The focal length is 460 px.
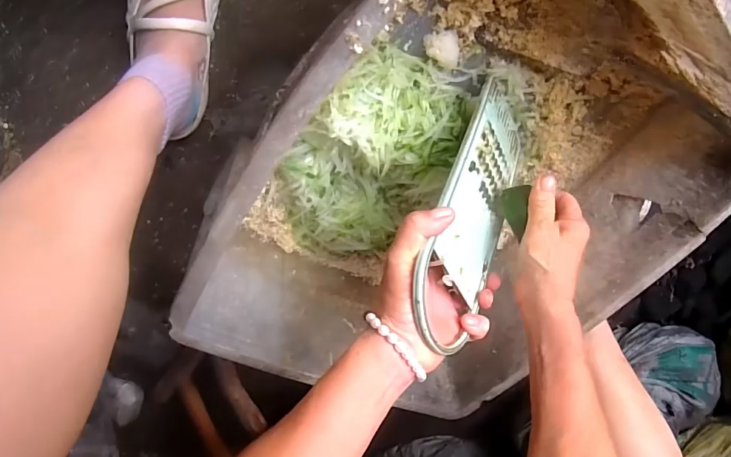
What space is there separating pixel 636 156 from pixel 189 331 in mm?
493

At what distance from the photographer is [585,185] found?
1.612ft

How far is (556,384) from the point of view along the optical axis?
0.31 meters

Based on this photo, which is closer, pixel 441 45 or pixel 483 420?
pixel 441 45

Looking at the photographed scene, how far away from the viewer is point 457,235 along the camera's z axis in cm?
33.4

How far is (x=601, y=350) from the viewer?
0.43 metres

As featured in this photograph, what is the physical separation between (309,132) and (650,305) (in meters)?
0.65

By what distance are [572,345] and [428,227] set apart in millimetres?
146

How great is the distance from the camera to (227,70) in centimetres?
40.8

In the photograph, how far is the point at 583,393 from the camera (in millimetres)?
296

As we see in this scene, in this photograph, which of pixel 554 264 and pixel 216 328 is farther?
pixel 216 328

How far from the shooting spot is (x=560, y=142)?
0.47 m

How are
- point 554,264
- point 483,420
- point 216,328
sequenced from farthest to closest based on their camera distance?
point 483,420 > point 216,328 > point 554,264

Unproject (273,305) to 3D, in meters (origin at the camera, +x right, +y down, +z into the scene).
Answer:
(-0.094, 0.075, 0.449)

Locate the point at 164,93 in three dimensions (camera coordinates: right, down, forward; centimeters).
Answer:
(-14.7, -10.1, 29.7)

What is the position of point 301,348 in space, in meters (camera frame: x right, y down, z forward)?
(-0.064, 0.115, 0.432)

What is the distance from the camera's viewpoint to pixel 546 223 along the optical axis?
1.138ft

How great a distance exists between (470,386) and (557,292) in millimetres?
233

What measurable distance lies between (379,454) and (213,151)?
2.453 feet

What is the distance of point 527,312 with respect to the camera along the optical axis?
344mm

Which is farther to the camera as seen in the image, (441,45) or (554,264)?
(441,45)

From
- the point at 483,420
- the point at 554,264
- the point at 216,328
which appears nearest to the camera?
the point at 554,264

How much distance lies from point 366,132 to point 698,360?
67.1 centimetres
